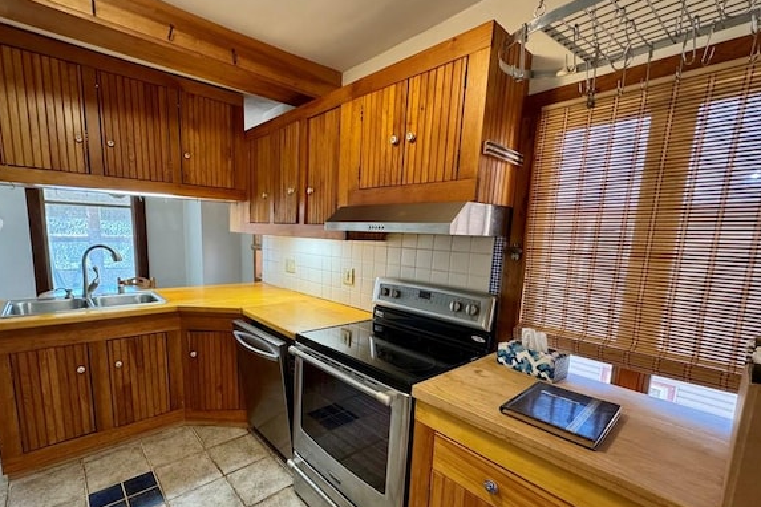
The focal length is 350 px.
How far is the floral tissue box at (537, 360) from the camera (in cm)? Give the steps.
Edges: (496, 352), (568, 370)
Physical span ≈ 28.2 cm
Span in pixels = √((568 - 496)² + (370 - 352)²) = 74 px
Distance = focal length · physical span / span in pixels = 350 · 28.2 / 74 = 133.4 cm
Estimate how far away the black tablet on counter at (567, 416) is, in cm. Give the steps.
Edges: (511, 398), (611, 430)
Physical span ≈ 31.1 cm
Span in pixels = √((611 - 511)² + (430 - 398)²) = 105 px
Distance = focal length · physical span / span in pixels = 350 · 31.1 / 105 = 103.7 cm
